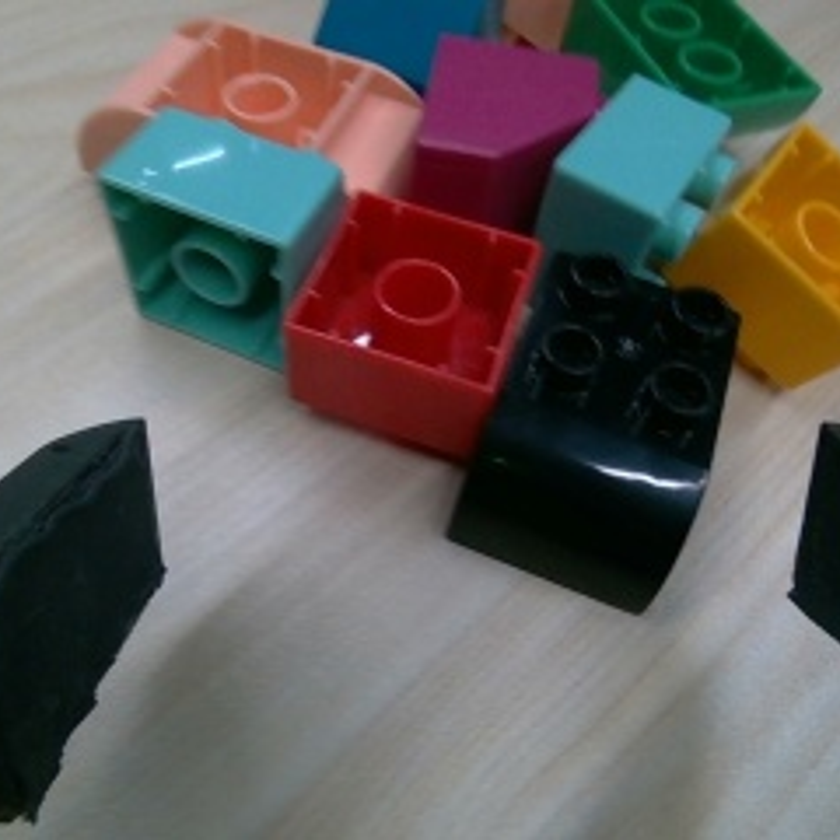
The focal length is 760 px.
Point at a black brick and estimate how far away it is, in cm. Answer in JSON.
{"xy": [603, 442], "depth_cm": 10.7}
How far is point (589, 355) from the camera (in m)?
0.113
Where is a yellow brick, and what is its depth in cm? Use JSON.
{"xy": [803, 246], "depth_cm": 12.5}
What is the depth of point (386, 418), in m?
0.120
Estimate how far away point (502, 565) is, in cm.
11.7
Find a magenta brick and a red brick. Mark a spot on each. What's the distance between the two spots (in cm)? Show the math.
Magenta brick: pixel (498, 120), depth ≈ 12.5 cm
Red brick: pixel (414, 323), depth ≈ 11.2 cm
Difference across the image ≈ 3.8 cm
Depth difference = 12.5 - 11.2 = 1.3 cm
Distance = sqrt(difference across the image^2 + depth difference^2) = sqrt(3.8^2 + 1.3^2) = 4.0 cm
